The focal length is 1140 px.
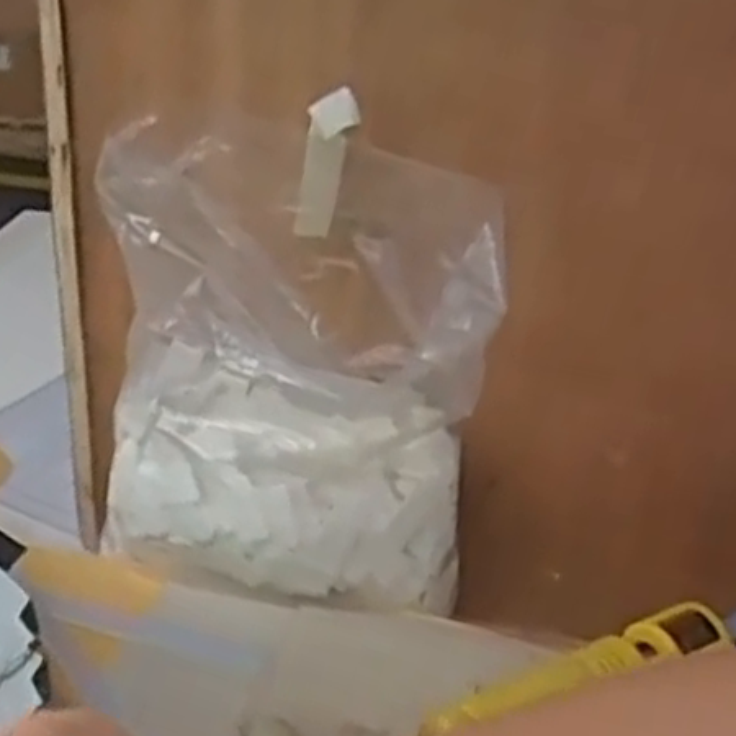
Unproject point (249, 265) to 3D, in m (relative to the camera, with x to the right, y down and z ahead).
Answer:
(-0.056, -0.048, 0.536)

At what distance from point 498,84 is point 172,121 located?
16.5 centimetres

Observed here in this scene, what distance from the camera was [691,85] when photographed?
0.570 meters

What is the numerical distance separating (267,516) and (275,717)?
9.5 cm

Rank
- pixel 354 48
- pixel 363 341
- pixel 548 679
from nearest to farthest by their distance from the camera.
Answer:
pixel 548 679
pixel 354 48
pixel 363 341

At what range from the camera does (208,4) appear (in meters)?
0.539

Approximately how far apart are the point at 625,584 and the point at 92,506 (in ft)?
1.075

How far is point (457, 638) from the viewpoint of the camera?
0.590 m

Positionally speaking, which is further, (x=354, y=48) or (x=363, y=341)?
(x=363, y=341)

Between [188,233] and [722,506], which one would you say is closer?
[188,233]

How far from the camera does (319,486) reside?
1.842 feet

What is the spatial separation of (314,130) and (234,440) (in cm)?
15.0

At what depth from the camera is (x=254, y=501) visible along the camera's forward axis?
55.6cm

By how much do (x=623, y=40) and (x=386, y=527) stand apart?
26.7cm

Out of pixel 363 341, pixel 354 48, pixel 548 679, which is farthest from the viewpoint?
pixel 363 341

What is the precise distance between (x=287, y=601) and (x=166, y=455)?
3.87 inches

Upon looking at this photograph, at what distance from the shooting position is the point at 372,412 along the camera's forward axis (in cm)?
63.9

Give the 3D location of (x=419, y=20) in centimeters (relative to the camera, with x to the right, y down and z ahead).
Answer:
(2.5, -16.8, 55.0)

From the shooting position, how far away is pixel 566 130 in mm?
596

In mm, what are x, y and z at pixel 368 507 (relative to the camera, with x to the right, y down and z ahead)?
(0, 71, 577)

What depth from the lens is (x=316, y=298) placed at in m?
0.615

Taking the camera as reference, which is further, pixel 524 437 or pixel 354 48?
pixel 524 437

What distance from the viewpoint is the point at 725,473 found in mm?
633
